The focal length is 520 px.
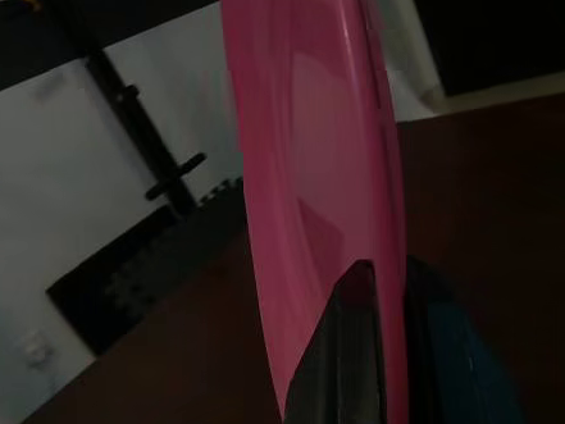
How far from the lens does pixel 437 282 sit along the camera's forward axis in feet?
0.276

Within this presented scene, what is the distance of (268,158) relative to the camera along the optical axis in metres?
0.190

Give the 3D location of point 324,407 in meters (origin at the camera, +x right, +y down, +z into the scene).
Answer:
(0.006, 0.026, 0.069)

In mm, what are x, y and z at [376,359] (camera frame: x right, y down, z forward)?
(13, 21, 73)

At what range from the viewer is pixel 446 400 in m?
0.067

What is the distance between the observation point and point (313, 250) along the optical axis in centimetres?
16.8

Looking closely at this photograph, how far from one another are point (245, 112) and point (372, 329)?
135 millimetres

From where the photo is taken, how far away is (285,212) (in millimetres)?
185

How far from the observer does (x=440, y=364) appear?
0.232ft

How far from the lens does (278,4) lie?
0.493 ft

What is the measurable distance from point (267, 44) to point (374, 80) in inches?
4.07

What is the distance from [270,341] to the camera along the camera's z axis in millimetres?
204

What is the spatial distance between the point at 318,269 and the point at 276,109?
0.055m

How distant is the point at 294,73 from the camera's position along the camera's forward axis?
6.05 inches

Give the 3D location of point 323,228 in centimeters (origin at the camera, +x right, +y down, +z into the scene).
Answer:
(1.3, 0.5, 15.6)
